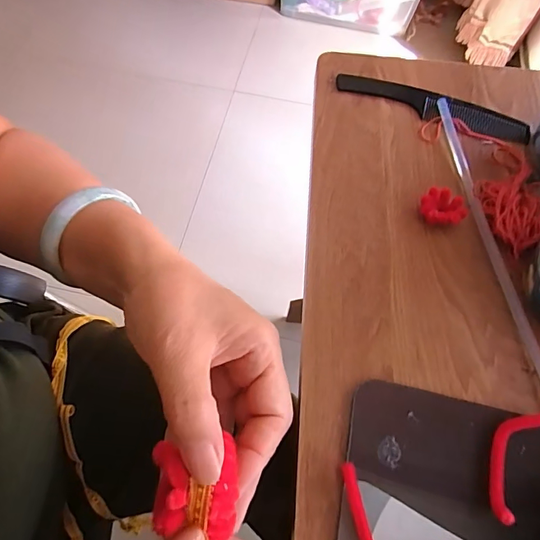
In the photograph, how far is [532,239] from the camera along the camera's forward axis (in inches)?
12.36

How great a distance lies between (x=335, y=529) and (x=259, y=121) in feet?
4.29

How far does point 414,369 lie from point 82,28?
1.82m

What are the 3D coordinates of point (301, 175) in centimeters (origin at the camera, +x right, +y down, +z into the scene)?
(10.7, -32.7, 141.5)

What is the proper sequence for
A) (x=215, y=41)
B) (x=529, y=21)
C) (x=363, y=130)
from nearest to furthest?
(x=363, y=130) < (x=529, y=21) < (x=215, y=41)

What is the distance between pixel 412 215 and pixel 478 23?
4.260 ft

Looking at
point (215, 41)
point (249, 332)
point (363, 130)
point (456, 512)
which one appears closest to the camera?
point (249, 332)

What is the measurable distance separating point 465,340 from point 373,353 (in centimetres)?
6.7

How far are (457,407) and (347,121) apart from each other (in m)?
0.25

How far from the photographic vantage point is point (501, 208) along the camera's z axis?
32.1 centimetres

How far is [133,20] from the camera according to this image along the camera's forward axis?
1.67m

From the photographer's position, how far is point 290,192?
143.2 cm

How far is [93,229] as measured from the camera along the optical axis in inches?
9.42

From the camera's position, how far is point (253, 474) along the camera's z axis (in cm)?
19.0

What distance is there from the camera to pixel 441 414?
0.880ft

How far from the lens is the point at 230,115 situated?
138.7 cm

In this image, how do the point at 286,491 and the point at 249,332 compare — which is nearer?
the point at 249,332

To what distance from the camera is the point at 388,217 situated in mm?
335

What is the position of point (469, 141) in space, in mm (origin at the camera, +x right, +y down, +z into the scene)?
(180, -117, 377)

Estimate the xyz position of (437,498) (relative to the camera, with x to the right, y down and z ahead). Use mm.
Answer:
(98, 133, 249)

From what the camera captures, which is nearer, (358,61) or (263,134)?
(358,61)

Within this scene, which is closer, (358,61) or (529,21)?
(358,61)

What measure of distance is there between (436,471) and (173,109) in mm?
1422
